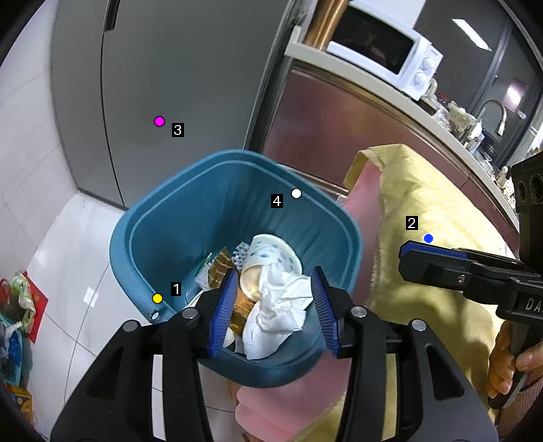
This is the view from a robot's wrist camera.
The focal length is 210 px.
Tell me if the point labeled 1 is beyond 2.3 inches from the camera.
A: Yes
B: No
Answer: A
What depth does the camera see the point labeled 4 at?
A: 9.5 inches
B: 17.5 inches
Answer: A
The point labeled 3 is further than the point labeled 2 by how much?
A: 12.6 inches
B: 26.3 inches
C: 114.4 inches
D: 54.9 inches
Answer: A
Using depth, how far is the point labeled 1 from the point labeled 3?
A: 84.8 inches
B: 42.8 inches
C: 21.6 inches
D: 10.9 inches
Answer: C
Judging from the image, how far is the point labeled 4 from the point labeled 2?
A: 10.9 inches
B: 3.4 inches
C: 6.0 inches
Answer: C
